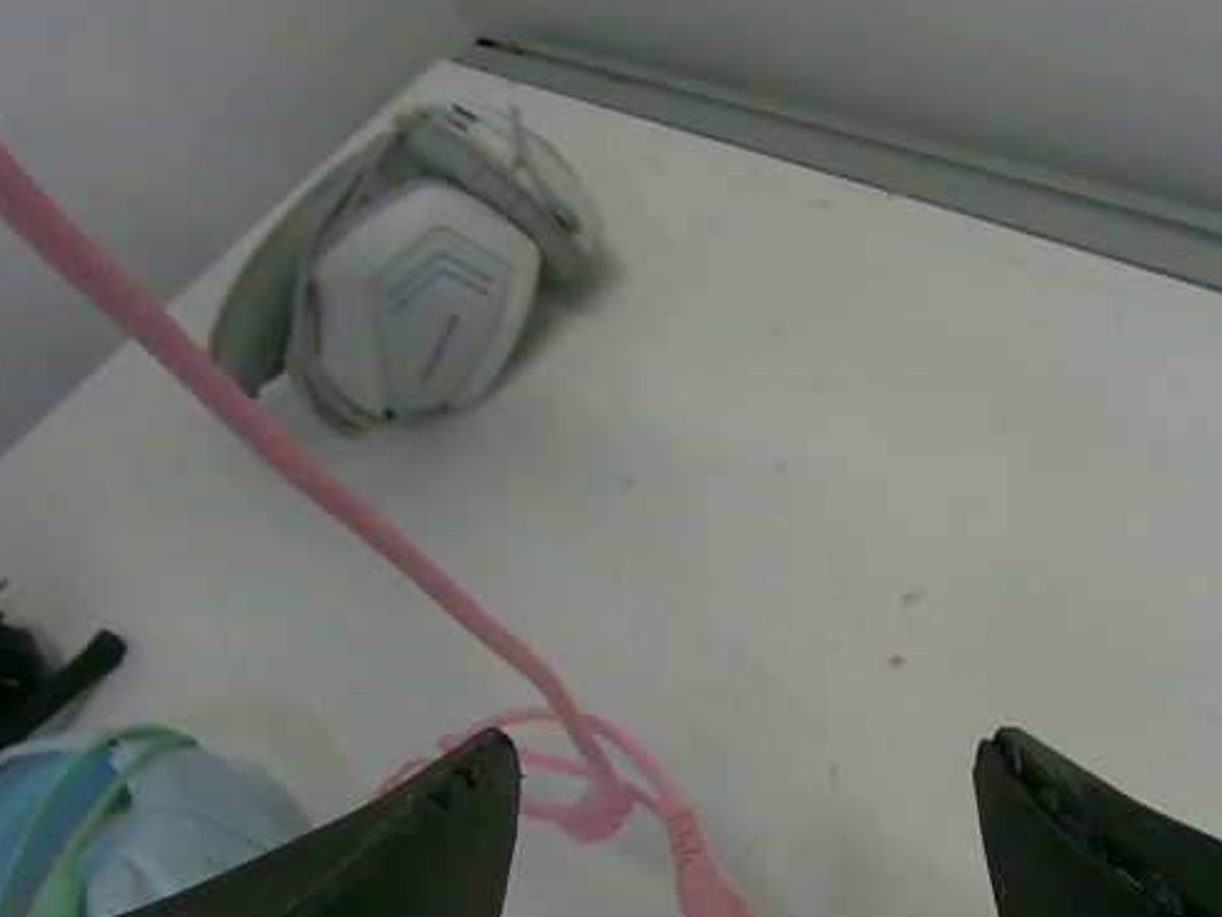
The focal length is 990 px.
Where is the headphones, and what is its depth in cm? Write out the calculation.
Position in the image: (378, 308)
Opposite edges: (277, 411), (546, 143)
Size in pixels = sqrt((546 - 277)^2 + (411 - 143)^2) = 380 px
Actual size: about 17.9 cm
Depth = focal length * actual size / size in pixels = 990 * 17.9 / 380 = 46.6 cm
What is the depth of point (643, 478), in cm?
44.1
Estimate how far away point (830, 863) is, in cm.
33.0
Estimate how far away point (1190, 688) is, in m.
0.324
